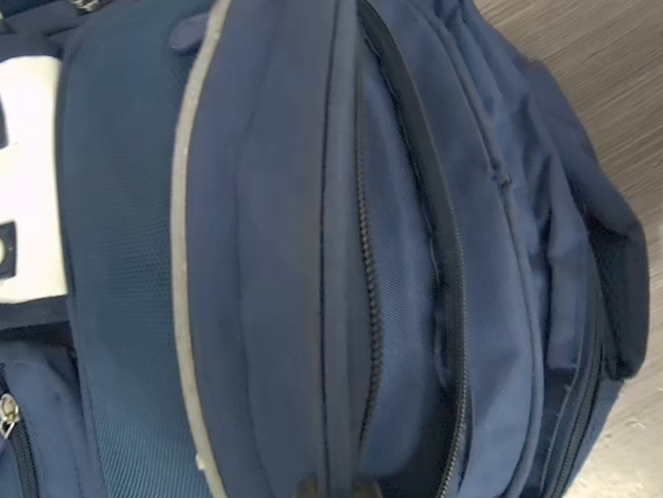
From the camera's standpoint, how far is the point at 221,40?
5.56 inches

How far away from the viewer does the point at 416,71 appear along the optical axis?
0.185 m

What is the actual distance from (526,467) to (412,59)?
0.530 feet

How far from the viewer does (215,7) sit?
150 millimetres

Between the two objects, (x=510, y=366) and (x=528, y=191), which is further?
(x=528, y=191)

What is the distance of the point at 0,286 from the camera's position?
0.203 meters

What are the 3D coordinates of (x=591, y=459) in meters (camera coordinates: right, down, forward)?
(0.148, 0.112, 0.251)

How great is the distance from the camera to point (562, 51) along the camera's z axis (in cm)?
27.4

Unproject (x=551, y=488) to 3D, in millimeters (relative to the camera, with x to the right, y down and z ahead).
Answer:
(92, 94, 185)

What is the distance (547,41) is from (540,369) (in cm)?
19.8

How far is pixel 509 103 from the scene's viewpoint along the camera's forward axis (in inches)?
8.07

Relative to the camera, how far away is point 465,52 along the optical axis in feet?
0.655

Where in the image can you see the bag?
(265,207)

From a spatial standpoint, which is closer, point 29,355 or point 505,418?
point 505,418

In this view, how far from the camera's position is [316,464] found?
0.086m

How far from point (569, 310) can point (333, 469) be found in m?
0.147

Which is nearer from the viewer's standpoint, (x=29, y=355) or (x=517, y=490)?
(x=517, y=490)
